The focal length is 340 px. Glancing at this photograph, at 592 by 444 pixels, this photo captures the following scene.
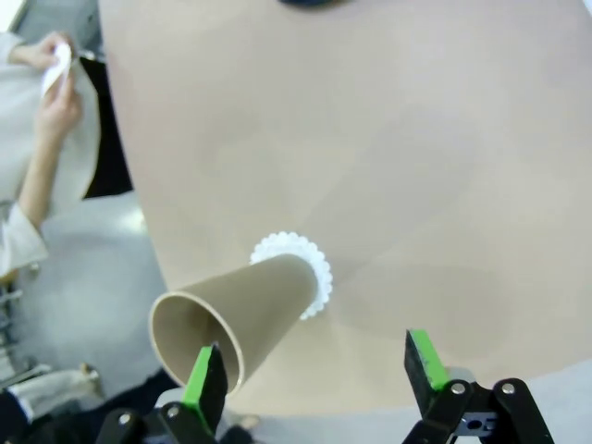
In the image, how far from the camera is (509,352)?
275mm

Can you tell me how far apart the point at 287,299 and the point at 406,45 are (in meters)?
0.253

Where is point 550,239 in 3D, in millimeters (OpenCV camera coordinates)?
(232, 11, 244)

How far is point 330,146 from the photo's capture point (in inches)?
12.47

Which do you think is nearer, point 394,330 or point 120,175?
point 394,330

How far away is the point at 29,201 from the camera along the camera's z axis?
449mm

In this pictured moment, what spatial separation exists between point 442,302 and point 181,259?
0.320 meters

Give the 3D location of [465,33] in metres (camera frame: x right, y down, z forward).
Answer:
(0.155, -0.176, 0.243)

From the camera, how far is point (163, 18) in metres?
0.374

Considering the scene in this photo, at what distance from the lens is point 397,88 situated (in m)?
0.281

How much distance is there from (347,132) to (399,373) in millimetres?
255

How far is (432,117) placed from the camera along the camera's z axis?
27.3cm

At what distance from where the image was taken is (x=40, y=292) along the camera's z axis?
2.037 metres

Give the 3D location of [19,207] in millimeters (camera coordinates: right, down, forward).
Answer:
(-478, -34, 443)

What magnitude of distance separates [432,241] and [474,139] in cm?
10.1

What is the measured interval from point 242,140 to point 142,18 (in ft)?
0.890

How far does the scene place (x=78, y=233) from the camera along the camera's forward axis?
5.612 feet

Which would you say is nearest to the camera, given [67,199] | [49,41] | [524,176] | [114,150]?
[524,176]

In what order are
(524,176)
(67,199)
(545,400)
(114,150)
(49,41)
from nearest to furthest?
(524,176)
(545,400)
(49,41)
(67,199)
(114,150)

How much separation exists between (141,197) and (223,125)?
17.6cm

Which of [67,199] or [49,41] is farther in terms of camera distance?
[67,199]

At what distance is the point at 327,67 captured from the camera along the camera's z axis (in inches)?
11.92
